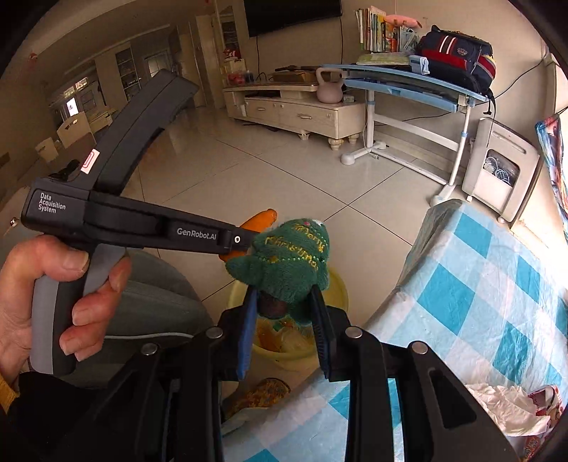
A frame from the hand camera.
Which of pixel (x=328, y=132) or pixel (x=379, y=220) is the shorter distance from the camera? Answer: Pixel (x=379, y=220), I think.
Which of pixel (x=305, y=299) or pixel (x=337, y=119) is the shorter distance from the camera? Answer: Pixel (x=305, y=299), I think.
Which of pixel (x=416, y=85) or pixel (x=303, y=149) is the shorter distance from the camera? Answer: Pixel (x=416, y=85), I think.
How far off is pixel (x=310, y=179) from whoever took this picture? Answer: 1113 millimetres from the camera.
Estimate the distance that separates pixel (x=416, y=85) and pixel (x=337, y=119). Answer: Estimated: 556 millimetres.
